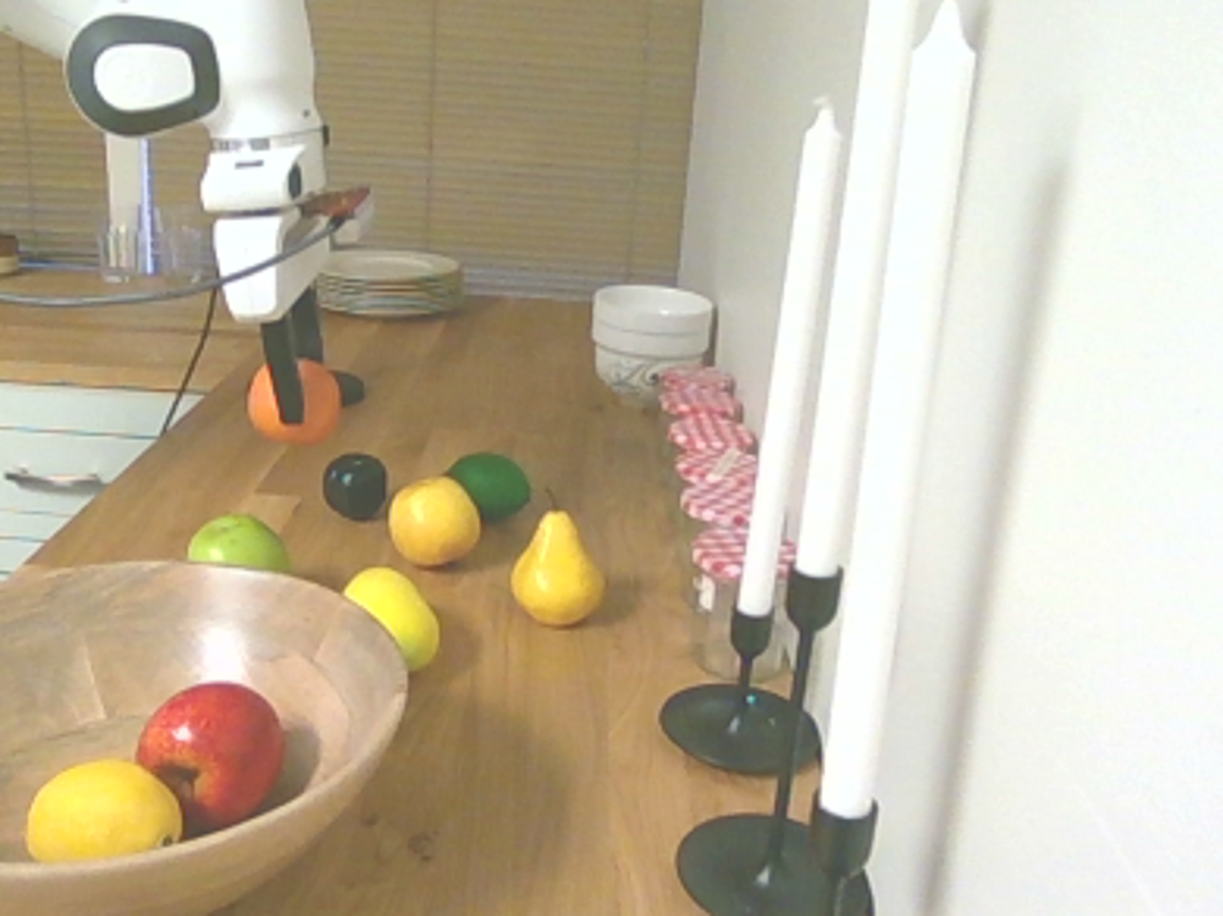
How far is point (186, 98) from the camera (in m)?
0.87
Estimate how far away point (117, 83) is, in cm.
86.4
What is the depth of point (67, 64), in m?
0.87
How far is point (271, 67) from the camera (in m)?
0.88
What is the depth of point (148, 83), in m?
0.86
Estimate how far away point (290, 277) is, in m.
0.93
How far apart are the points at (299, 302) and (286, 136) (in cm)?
15.9
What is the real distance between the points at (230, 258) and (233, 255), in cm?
0.3
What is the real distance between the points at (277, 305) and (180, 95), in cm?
16.2
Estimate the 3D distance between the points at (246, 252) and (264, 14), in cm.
17.0
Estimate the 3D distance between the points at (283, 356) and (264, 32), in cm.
23.9
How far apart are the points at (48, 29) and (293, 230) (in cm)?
25.2
